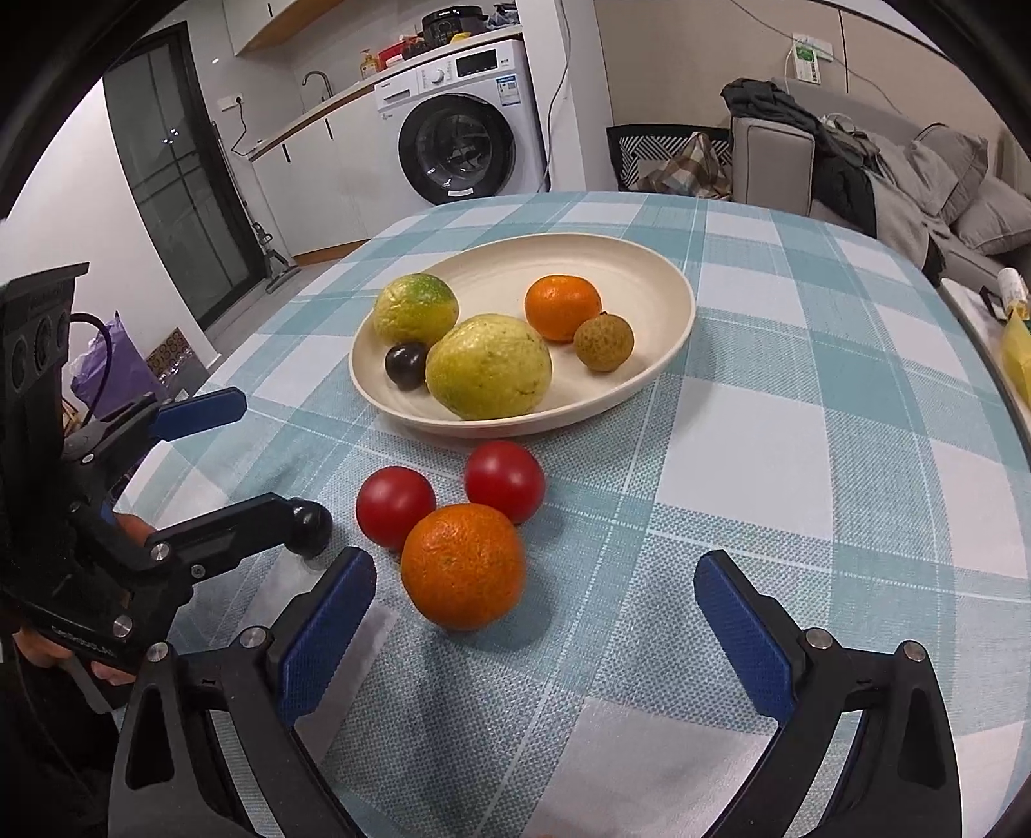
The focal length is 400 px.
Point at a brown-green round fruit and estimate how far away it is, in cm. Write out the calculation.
Pixel: (603, 341)
Edge pixels: (583, 363), (625, 321)
Size in the image = √((625 - 583)² + (363 - 321)²) = 59 px
Actual size ≈ 2.9 cm
Distance from the camera = focal length · actual size / size in the image = 400 · 2.9 / 59 = 19.7 cm
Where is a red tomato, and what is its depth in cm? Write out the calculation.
Pixel: (502, 472)
Edge pixels: (468, 460), (543, 497)
Size in the image = √((543 - 468)² + (497 - 460)²) = 84 px
Actual size ≈ 3.0 cm
Distance from the camera = focal length · actual size / size in the image = 400 · 3.0 / 84 = 14.3 cm
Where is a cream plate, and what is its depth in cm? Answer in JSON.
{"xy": [638, 283], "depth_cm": 23.3}
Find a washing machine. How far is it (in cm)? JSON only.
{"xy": [459, 123], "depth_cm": 113.9}
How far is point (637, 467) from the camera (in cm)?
16.0
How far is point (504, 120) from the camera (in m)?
0.96
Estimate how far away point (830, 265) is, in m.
0.25
